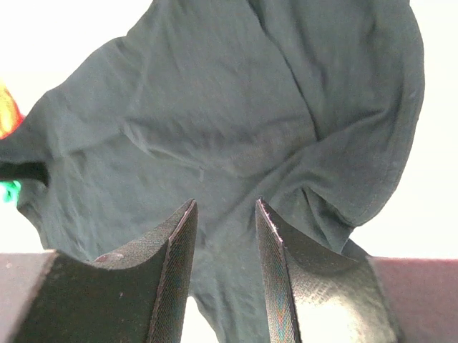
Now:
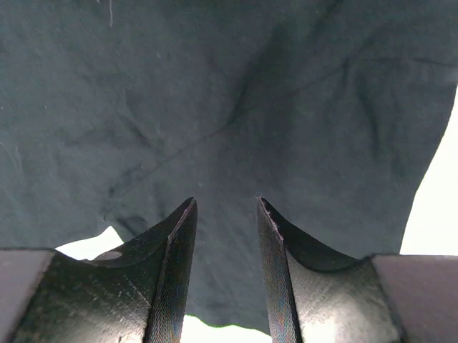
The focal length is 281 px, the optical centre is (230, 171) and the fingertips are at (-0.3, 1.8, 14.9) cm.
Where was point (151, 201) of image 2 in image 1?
[215, 282]
